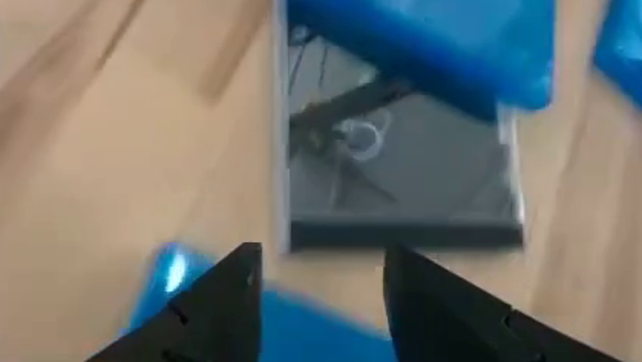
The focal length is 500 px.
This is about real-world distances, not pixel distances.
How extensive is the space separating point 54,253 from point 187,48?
112 mm

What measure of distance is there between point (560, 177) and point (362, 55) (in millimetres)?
142

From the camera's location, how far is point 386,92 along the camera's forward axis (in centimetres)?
26.4

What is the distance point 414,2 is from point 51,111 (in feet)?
0.580

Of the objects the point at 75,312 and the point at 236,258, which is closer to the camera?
the point at 236,258

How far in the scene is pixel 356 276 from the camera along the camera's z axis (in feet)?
0.806

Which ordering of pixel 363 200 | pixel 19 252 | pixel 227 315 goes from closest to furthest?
1. pixel 227 315
2. pixel 19 252
3. pixel 363 200

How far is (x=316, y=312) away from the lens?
0.225 m

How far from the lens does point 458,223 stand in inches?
10.43

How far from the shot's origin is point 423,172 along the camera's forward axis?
0.262m

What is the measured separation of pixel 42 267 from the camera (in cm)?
18.0

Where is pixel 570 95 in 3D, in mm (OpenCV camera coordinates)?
(156, -54, 324)

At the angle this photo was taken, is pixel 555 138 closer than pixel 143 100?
No

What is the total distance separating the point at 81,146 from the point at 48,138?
0.51 inches

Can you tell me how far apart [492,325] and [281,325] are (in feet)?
0.509

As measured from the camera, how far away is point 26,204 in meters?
0.182

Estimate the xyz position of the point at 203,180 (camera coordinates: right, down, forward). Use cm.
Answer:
(-5.4, 0.0, 22.2)

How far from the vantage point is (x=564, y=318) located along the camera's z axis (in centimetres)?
28.3

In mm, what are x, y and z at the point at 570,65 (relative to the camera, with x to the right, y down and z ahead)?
(160, -74, 331)

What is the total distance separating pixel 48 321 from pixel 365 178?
0.151 meters

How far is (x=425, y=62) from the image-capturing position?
0.261 meters

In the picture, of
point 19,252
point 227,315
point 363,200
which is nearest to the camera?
point 227,315
